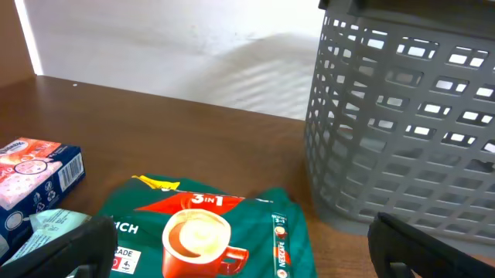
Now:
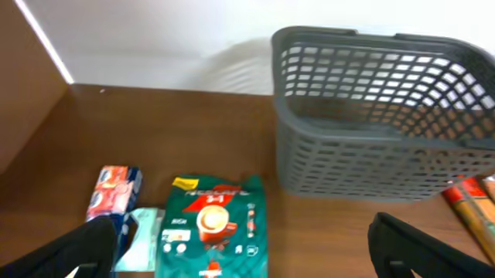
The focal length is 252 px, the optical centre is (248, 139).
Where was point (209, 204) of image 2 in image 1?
[194, 206]
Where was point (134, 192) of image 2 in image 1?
[55, 183]
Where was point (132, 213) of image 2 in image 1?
[36, 216]
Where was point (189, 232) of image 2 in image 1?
[138, 254]
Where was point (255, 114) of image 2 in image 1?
[269, 130]
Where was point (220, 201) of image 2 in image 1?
[217, 204]
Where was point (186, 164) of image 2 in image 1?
[163, 169]
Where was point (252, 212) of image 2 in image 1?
[282, 230]
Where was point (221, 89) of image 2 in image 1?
[226, 103]
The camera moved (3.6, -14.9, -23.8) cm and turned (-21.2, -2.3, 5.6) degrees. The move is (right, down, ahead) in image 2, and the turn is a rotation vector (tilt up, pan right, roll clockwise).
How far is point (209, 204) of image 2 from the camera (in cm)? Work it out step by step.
Same point in image 1: (194, 206)
Lens distortion: small
With the camera's turn undone = (194, 206) rotated by (21.2, 2.3, -5.6) degrees = (208, 115)
Disparity in y = 115 - 204 = -89 px
Pixels from centre = 115 - 139 = -24 px
Depth = (focal length * move down - pixels from centre * move ahead) / disparity = (252 * (-14.9) - (-24) * (-23.8)) / (-89) = (-3754.8 - 571.2) / (-89) = -4326 / (-89) = 48.6 cm
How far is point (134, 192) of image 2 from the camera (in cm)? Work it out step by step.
Same point in image 1: (55, 183)
Lens distortion: small
With the camera's turn undone = (55, 183) rotated by (21.2, 2.3, -5.6) degrees = (73, 107)
Disparity in y = 107 - 192 = -85 px
Pixels from centre = 107 - 139 = -32 px
Depth = (focal length * move down - pixels from centre * move ahead) / disparity = (252 * (-14.9) - (-32) * (-23.8)) / (-85) = (-3754.8 - 761.6) / (-85) = -4516.4 / (-85) = 53.1 cm
